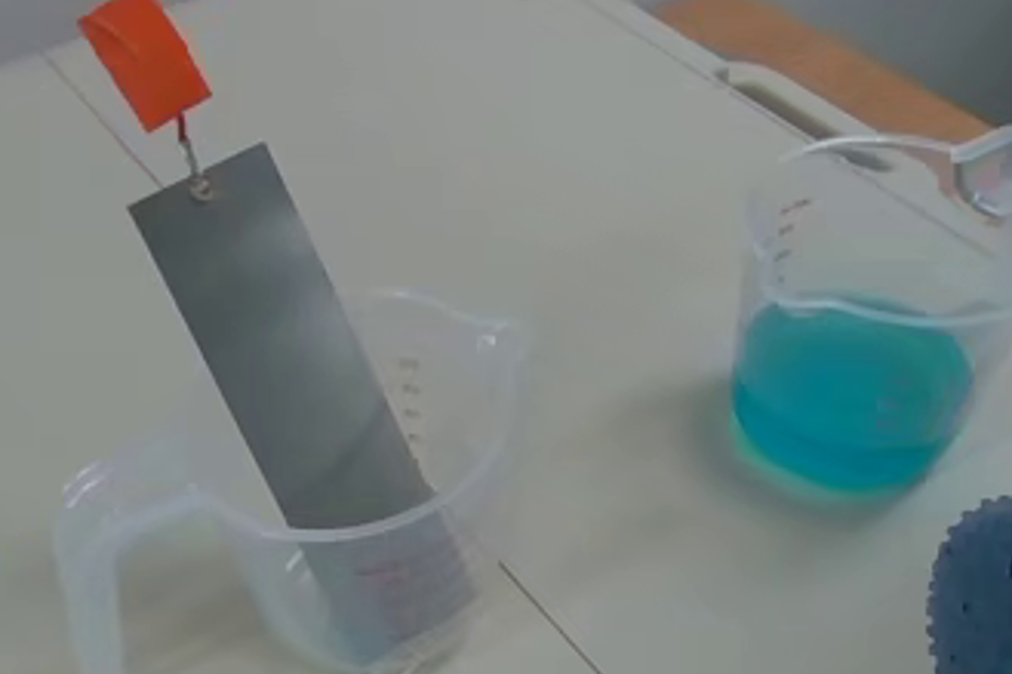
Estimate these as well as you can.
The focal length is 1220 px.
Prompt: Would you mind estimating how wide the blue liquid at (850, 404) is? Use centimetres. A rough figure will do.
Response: 7

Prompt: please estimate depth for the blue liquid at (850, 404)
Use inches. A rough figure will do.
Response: 15

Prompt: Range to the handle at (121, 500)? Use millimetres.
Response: 331

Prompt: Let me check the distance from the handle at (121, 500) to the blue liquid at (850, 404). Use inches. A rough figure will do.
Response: 9

